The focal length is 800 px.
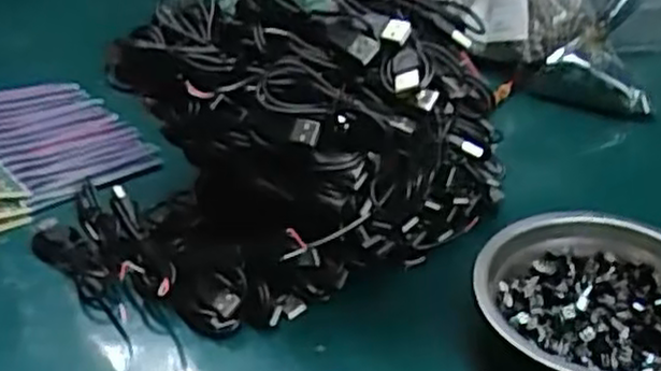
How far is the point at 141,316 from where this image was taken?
45.0 centimetres

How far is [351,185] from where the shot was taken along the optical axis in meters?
0.42

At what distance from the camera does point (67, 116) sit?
642 mm

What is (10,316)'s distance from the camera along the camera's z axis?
45.8 cm

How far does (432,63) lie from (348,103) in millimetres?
52

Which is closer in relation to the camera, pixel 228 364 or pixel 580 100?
pixel 228 364

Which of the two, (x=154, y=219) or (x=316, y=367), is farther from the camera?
(x=154, y=219)

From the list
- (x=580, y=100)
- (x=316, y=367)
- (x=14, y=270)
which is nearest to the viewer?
(x=316, y=367)

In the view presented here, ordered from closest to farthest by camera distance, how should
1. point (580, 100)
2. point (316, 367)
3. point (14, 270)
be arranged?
point (316, 367) → point (14, 270) → point (580, 100)

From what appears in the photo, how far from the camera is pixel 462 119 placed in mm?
500

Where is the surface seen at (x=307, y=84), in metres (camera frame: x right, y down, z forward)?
(-0.012, -0.053, 0.425)

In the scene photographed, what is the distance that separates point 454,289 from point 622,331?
9.7cm

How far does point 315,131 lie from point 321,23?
6.4cm

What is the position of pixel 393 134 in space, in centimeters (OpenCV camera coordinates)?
(3.3, -2.6, 41.2)

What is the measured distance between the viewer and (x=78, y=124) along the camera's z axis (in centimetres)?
63.3

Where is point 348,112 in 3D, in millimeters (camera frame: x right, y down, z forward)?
(9, -37, 412)

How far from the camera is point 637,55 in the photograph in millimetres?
755

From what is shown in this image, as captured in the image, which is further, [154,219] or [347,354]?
[154,219]

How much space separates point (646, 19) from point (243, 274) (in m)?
0.51

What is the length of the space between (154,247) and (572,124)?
1.228 feet

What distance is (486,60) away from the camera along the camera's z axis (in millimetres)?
718

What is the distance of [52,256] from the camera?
492 mm

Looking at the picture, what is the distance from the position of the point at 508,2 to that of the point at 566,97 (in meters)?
0.10
